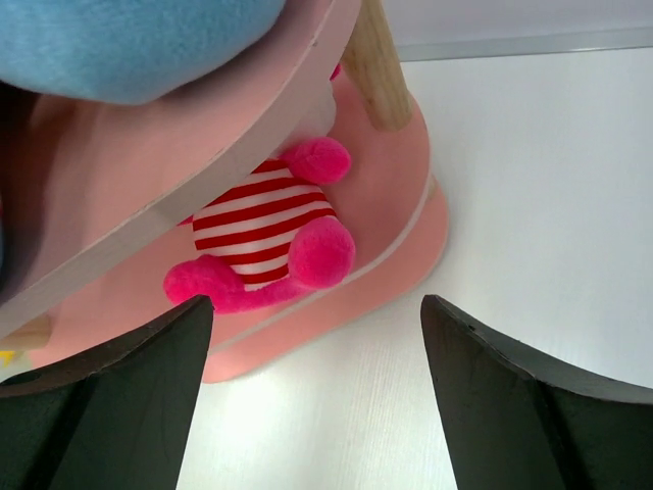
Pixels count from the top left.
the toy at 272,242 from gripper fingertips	8.4 cm
